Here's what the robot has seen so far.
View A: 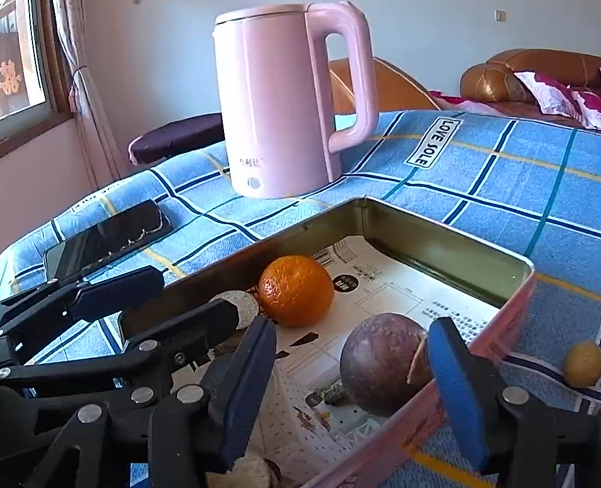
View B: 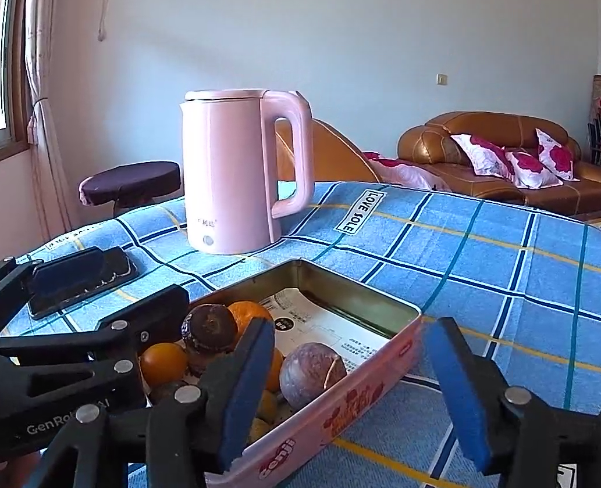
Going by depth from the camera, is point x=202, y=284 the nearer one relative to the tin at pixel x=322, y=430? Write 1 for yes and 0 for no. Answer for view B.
0
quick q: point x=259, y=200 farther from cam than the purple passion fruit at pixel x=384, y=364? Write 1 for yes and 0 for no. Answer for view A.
1
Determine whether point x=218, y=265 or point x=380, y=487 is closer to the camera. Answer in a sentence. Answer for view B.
Measured from the camera, the closer of point x=218, y=265 and point x=380, y=487 is point x=380, y=487.
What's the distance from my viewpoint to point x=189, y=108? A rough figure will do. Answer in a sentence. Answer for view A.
The scene depth at point x=189, y=108 is 210 cm.
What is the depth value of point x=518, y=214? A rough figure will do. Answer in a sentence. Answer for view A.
The estimated depth of point x=518, y=214 from the camera is 27 cm.
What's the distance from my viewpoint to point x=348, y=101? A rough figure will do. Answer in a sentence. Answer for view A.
Point x=348, y=101 has a depth from the camera of 110 cm.
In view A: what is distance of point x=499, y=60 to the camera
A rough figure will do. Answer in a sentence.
The estimated depth of point x=499, y=60 from the camera is 197 cm.
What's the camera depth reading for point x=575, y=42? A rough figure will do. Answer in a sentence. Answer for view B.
From where the picture was taken, point x=575, y=42 is about 259 cm away.
